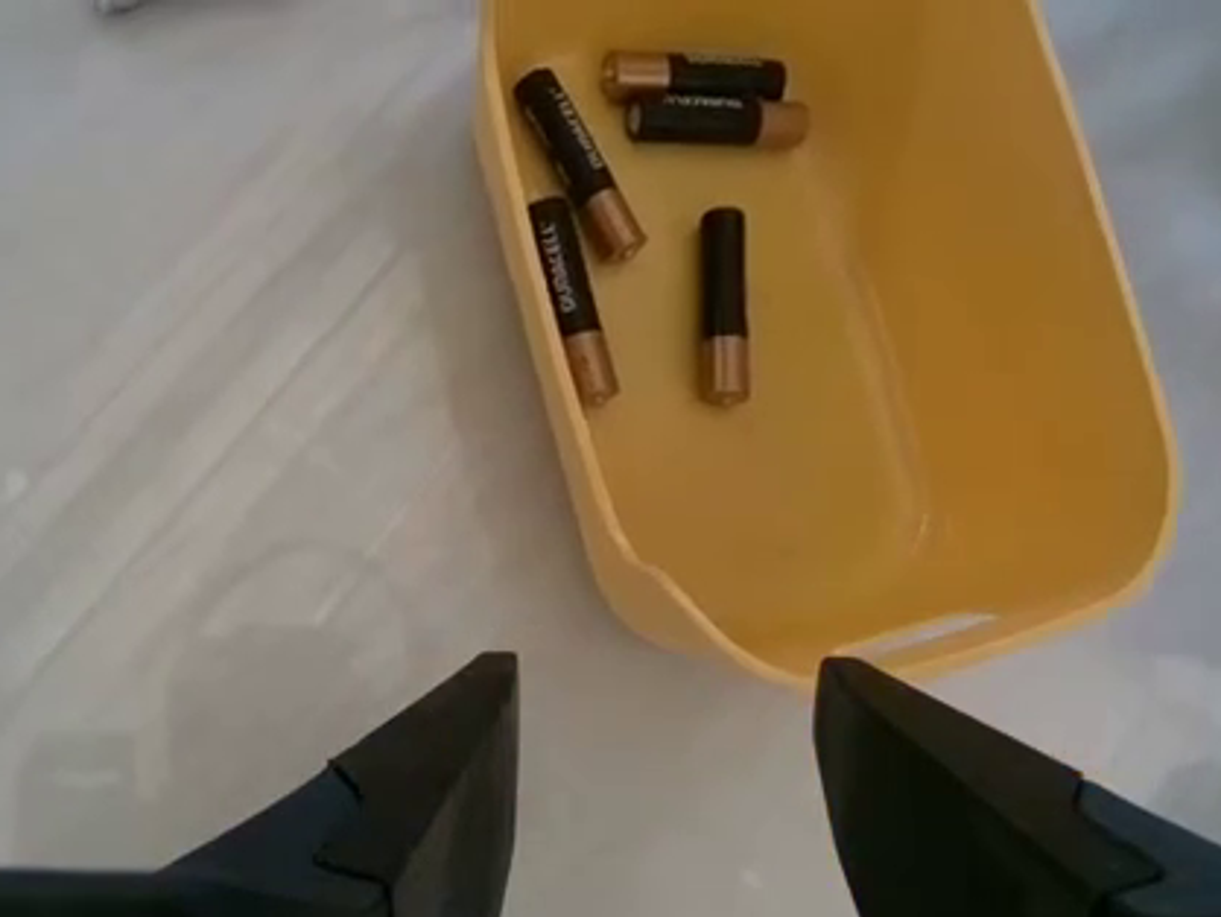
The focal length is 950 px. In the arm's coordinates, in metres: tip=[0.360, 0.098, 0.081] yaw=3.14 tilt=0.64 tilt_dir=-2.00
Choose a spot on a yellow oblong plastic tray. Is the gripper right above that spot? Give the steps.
Yellow oblong plastic tray: at (912, 512)
Spot straight below the gripper: (485, 721)
Gap right in the picture: about 0.100 m
Gap up in the picture: about 0.048 m
Picture right, in the arm's axes = (cos(yaw), sin(yaw)) = (cos(3.14), sin(3.14)) = (-1.000, 0.002)
Picture up, in the arm's axes = (-sin(yaw), cos(yaw)) = (-0.002, -1.000)
Move = gap right * picture right + gap up * picture up = 0.100 * (-1.000, 0.002) + 0.048 * (-0.002, -1.000) = (-0.100, -0.048) m
Target = tip + move = (0.360, 0.098) + (-0.100, -0.048) = (0.260, 0.050) m
Length of the move = sqrt((-0.100)^2 + (-0.048)^2) = 0.111 m
Lined up (within 0.02 m)? 0.111 >= 0.02, so no
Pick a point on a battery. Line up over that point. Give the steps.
Battery: at (541, 97)
Spot straight below the gripper: (485, 721)
Gap right in the picture: about 0.008 m
Gap up in the picture: about 0.130 m
Picture right, in the arm's axes = (cos(yaw), sin(yaw)) = (cos(3.14), sin(3.14)) = (-1.000, 0.002)
Picture up, in the arm's axes = (-sin(yaw), cos(yaw)) = (-0.002, -1.000)
Move = gap right * picture right + gap up * picture up = 0.008 * (-1.000, 0.002) + 0.130 * (-0.002, -1.000) = (-0.008, -0.130) m
Target = tip + move = (0.360, 0.098) + (-0.008, -0.130) = (0.352, -0.032) m
Length of the move = sqrt((-0.008)^2 + (-0.130)^2) = 0.130 m
Lined up before moving (within 0.02 m)? 0.130 >= 0.02, so no
